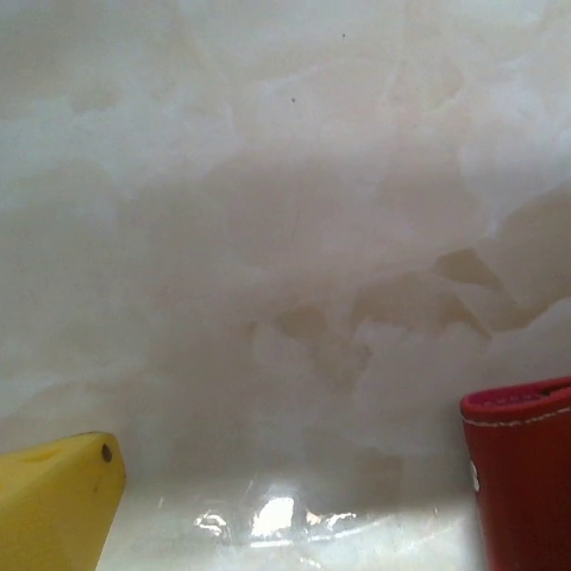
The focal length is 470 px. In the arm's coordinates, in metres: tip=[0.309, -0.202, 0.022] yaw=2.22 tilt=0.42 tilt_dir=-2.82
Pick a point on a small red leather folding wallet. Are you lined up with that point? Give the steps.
Small red leather folding wallet: at (532, 434)
Spot straight below the gripper: (349, 443)
Gap right in the image ≈ 0.036 m
Gap up in the image ≈ 0.004 m
Image right, in the arm's axes = (cos(yaw), sin(yaw)) = (cos(2.22), sin(2.22)) = (-0.605, 0.797)
Image up, in the arm's axes = (-sin(yaw), cos(yaw)) = (-0.797, -0.605)
Move = gap right × image right + gap up × image up = 0.036 × (-0.605, 0.797) + 0.004 × (-0.797, -0.605) = (-0.025, 0.026) m
New position = tip + move = (0.309, -0.202) + (-0.025, 0.026) = (0.284, -0.176) m
Length of the move = √((-0.025)² + 0.026²) = 0.036 m
Lined up (within 0.02 m)? 0.036 ≥ 0.02, so no
